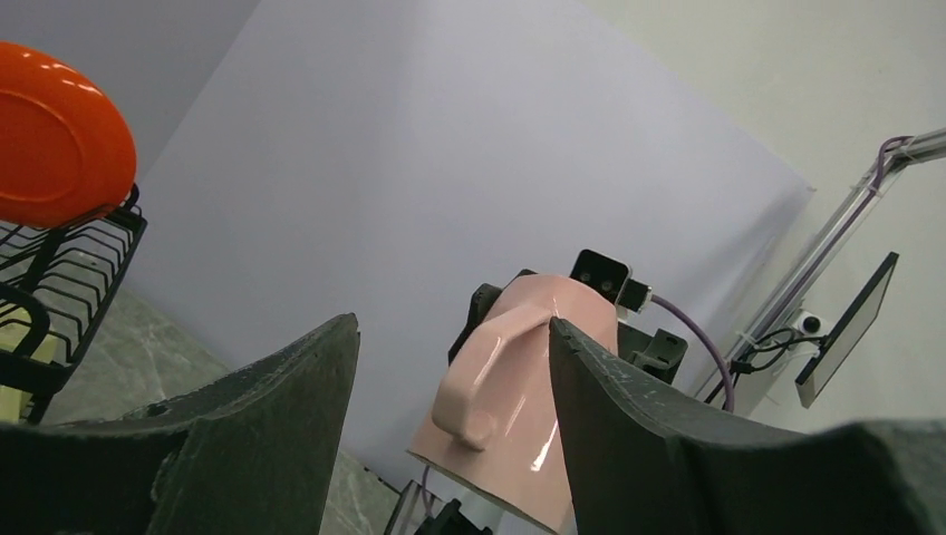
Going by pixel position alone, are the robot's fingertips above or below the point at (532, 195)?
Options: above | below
below
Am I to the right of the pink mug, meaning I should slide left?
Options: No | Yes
No
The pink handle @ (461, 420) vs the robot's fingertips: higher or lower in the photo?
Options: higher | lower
lower
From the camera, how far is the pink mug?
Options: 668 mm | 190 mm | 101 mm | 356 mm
190 mm
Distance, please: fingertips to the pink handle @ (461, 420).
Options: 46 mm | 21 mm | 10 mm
46 mm
